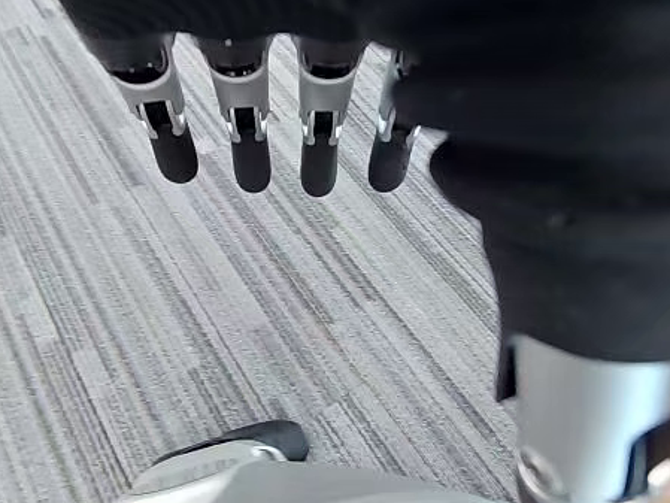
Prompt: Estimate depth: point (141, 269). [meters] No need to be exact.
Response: about 0.62 m

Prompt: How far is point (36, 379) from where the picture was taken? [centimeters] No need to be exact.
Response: about 52 cm

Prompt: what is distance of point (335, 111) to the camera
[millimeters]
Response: about 146 mm

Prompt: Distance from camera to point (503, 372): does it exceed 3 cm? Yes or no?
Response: yes

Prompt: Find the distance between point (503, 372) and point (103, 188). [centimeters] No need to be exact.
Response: about 73 cm

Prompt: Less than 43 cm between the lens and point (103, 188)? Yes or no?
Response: no

